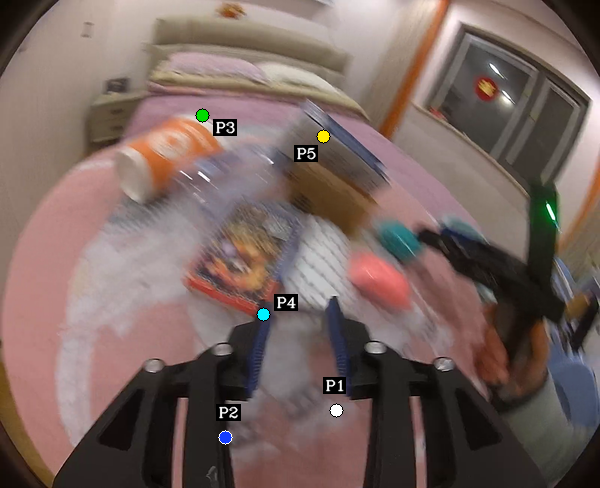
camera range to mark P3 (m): 0.84
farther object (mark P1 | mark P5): mark P5
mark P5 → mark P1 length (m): 0.23
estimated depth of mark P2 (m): 0.04
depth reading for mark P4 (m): 0.10
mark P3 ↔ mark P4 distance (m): 1.06
